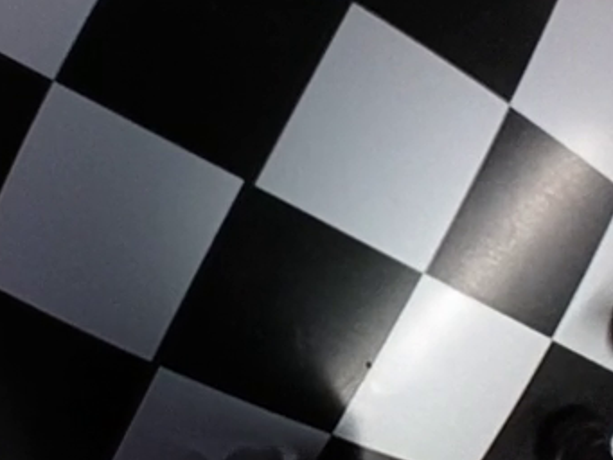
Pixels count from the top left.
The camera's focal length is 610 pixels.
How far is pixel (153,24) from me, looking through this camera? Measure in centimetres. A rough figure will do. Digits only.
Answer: 8
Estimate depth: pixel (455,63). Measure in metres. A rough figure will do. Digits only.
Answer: 0.09
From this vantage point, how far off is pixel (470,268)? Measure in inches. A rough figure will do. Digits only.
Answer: 4
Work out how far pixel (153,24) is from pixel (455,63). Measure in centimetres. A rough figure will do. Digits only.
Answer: 5
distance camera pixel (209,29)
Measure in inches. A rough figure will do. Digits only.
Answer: 3
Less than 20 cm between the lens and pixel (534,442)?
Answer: yes
